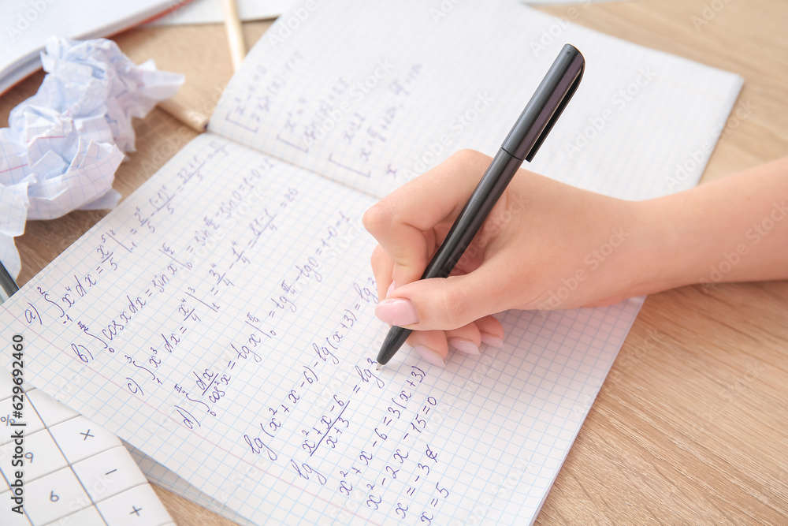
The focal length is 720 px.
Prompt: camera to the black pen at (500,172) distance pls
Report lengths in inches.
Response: 9.7 in

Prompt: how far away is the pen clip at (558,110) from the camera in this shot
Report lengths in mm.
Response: 246 mm

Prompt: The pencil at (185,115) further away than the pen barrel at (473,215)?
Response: yep

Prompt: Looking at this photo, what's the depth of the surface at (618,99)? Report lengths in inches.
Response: 14.2 in

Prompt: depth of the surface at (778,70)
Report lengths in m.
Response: 0.379 m

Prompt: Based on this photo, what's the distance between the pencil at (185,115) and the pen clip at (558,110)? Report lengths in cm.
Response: 18.6 cm

